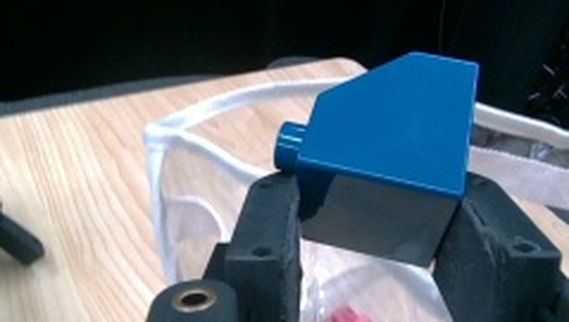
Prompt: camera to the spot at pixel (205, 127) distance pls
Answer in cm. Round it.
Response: 54 cm

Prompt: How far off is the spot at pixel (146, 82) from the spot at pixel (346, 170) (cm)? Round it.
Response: 157 cm

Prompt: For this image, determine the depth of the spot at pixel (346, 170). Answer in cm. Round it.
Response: 10 cm

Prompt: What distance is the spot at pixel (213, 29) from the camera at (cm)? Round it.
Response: 157 cm

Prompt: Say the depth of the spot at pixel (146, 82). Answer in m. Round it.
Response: 1.59 m

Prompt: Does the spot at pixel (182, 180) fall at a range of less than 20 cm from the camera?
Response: no

